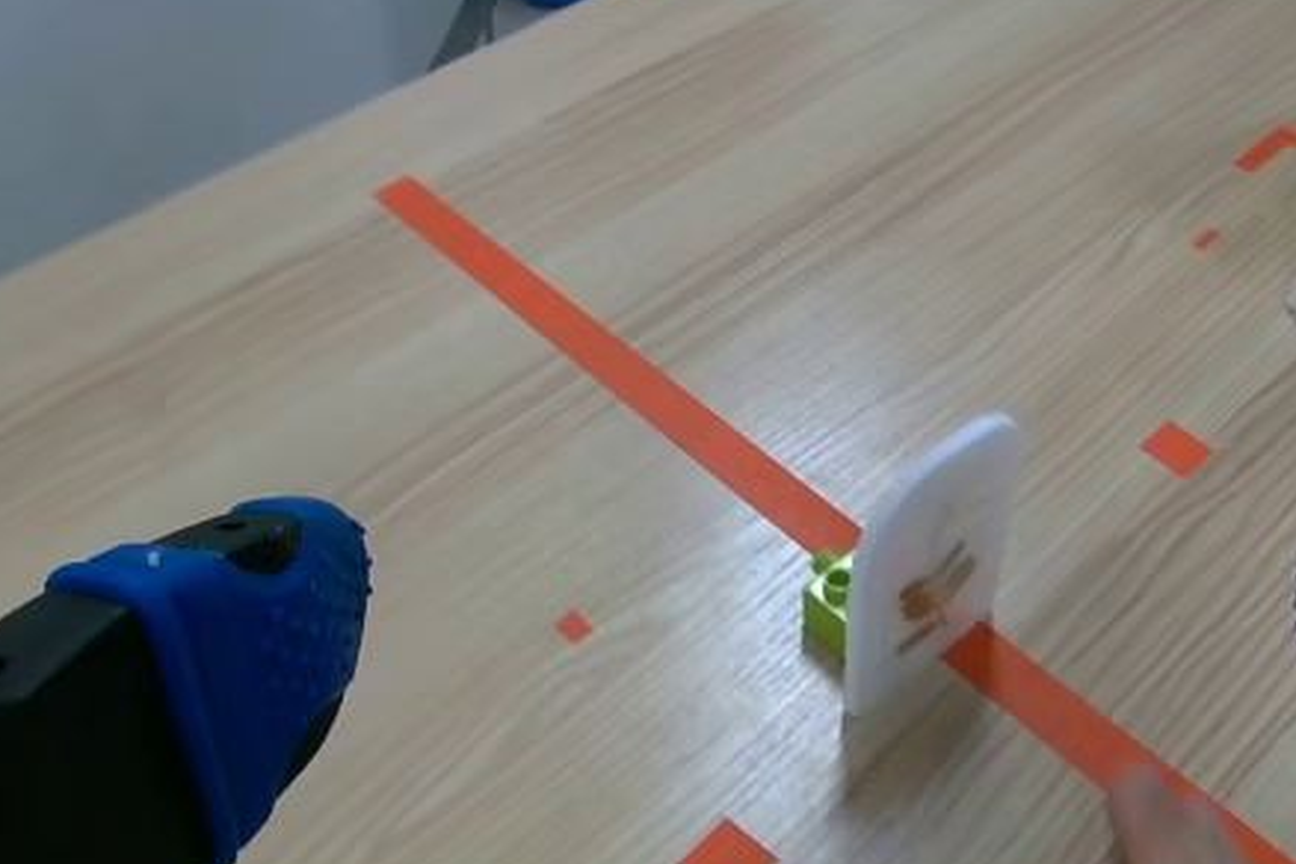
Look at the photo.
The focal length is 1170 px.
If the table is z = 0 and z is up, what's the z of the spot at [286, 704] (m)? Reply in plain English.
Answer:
Measured up from the table, the spot at [286, 704] is at 0.229 meters.
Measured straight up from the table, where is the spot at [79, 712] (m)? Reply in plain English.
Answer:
Relative to the table, the height of the spot at [79, 712] is 0.249 meters.
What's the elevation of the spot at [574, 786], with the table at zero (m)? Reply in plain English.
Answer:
Measured up from the table, the spot at [574, 786] is at 0.000 meters.
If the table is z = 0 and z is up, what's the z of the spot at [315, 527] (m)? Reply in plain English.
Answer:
The spot at [315, 527] is 0.236 meters above the table.
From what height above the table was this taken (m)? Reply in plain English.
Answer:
The lens's height over the table is 0.319 meters.
